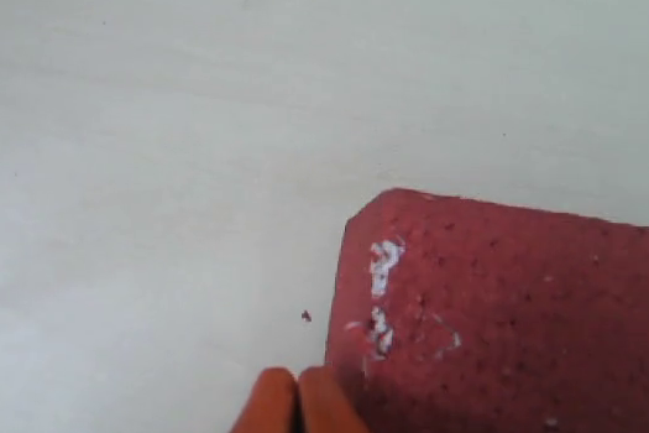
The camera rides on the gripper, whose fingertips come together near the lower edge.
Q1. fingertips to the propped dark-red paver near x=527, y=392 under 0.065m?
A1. yes

